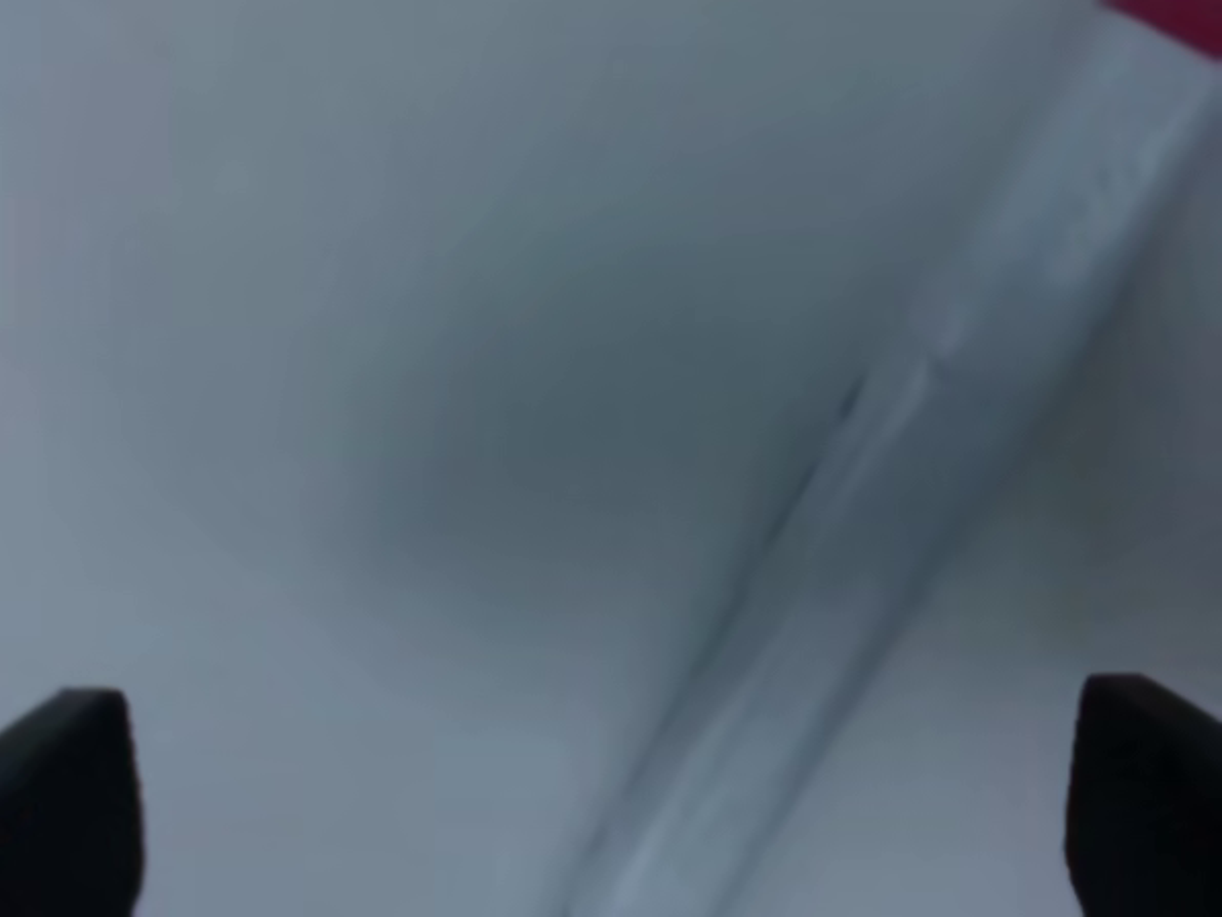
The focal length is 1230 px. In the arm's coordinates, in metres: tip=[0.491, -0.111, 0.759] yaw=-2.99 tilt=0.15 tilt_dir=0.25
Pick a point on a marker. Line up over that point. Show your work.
Marker: at (894, 466)
Going straight down, the gripper lands at: (633, 617)
Error right in the picture: about 0.027 m
Error up in the picture: about 0.020 m
Picture right, in the arm's axes = (cos(yaw), sin(yaw)) = (cos(-2.99), sin(-2.99)) = (-0.989, -0.151)
Picture up, in the arm's axes = (-sin(yaw), cos(yaw)) = (0.151, -0.989)
Move = error right * picture right + error up * picture up = 0.027 * (-0.989, -0.151) + 0.020 * (0.151, -0.989) = (-0.024, -0.024) m
Target = tip + move = (0.491, -0.111) + (-0.024, -0.024) = (0.467, -0.135) m
Length of the move = sqrt((-0.024)^2 + (-0.024)^2) = 0.034 m
Lined up already (within 0.02 m)? 0.034 >= 0.02, so no
